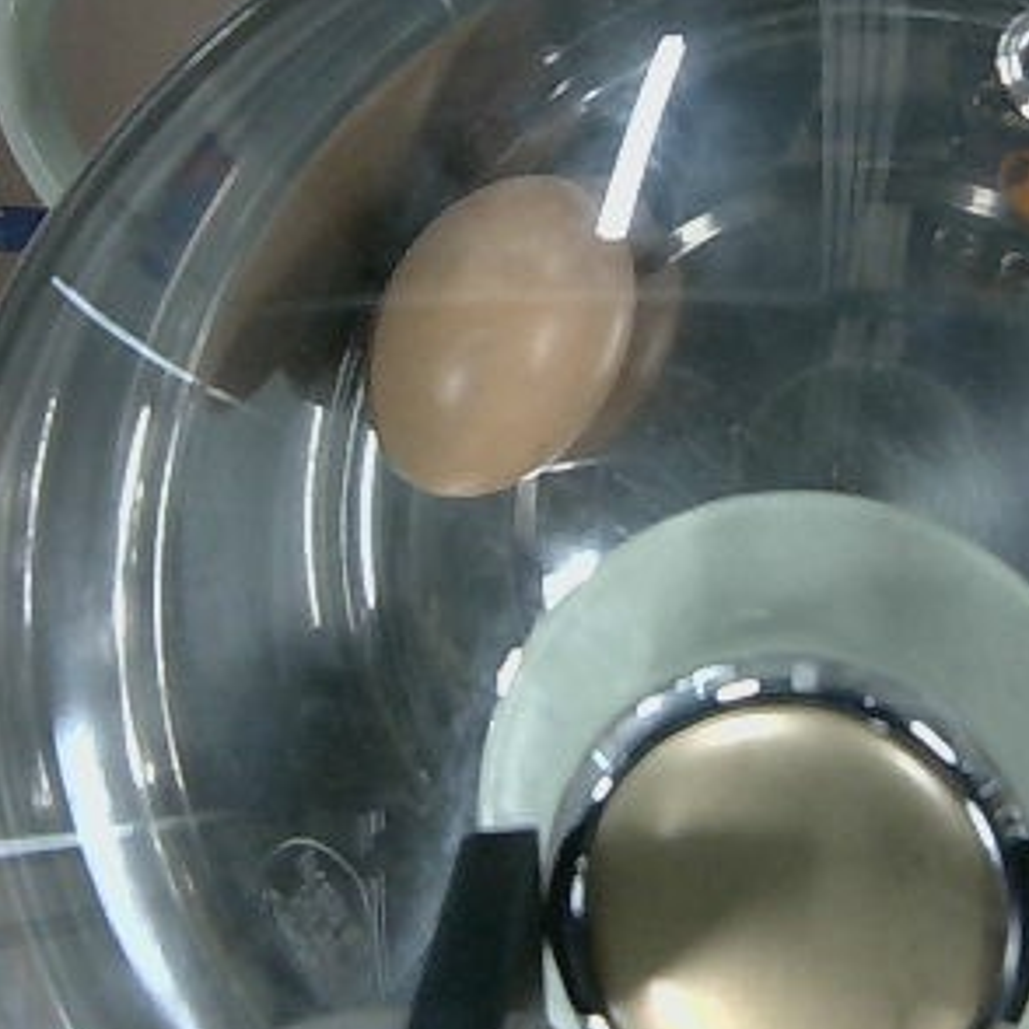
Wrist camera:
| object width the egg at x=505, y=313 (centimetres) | 4.5 |
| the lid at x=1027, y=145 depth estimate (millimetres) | 263 |
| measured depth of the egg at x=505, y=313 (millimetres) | 269 |
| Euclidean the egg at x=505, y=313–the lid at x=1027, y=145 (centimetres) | 9.0 |
